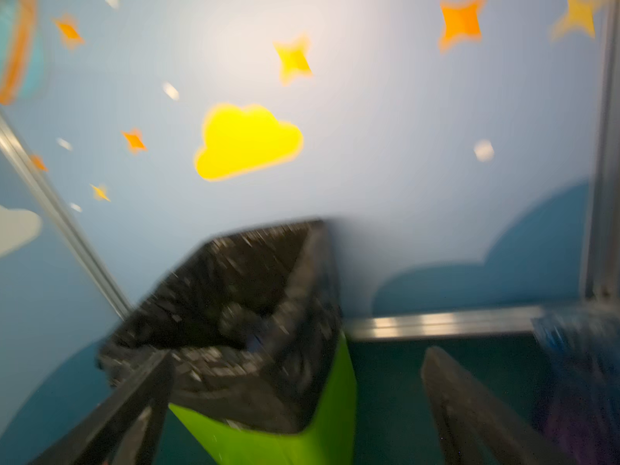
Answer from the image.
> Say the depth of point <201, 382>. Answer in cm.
27.9 centimetres
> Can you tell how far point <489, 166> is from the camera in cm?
46.5 centimetres
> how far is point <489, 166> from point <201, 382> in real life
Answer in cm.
53.0 centimetres
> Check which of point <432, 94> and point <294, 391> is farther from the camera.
point <432, 94>
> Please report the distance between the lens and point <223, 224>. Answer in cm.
60.9 centimetres
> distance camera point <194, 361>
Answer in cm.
27.5 centimetres
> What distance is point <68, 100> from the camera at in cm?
51.8 centimetres
